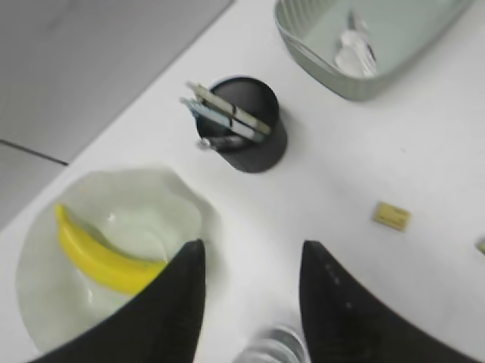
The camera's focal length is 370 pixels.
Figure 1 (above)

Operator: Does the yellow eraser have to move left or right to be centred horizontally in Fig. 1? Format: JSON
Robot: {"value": "left"}
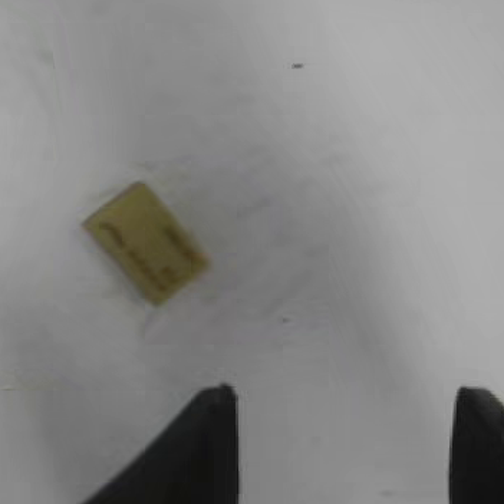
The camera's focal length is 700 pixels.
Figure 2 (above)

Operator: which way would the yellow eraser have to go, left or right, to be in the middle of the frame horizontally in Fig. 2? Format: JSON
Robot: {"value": "right"}
